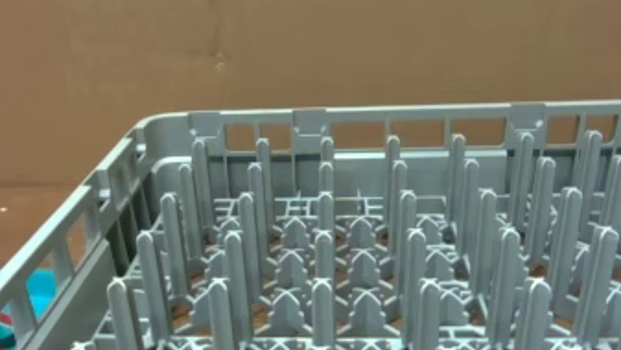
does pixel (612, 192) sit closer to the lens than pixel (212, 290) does nope
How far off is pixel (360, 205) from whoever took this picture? I'd estimate 544 mm.
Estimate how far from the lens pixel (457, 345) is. About 365 mm.
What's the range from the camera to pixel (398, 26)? Depth: 568 mm.
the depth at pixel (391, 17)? I'd say 565 mm.
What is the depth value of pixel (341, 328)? About 391 mm.
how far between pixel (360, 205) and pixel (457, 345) 200 mm or so.
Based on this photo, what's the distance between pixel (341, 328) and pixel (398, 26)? About 304 mm.
